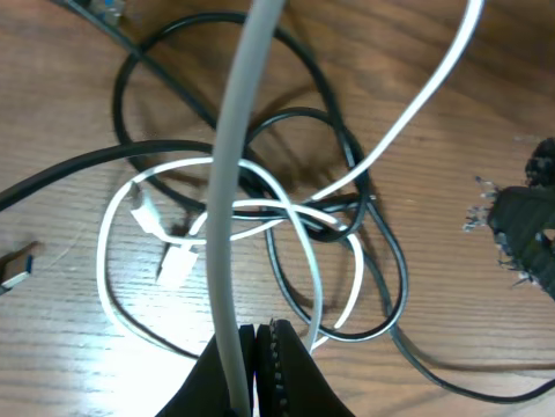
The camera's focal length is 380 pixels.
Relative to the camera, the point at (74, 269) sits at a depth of 17.7 cm.
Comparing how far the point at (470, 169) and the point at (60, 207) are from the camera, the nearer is the point at (60, 207).
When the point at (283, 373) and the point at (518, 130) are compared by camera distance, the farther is the point at (518, 130).
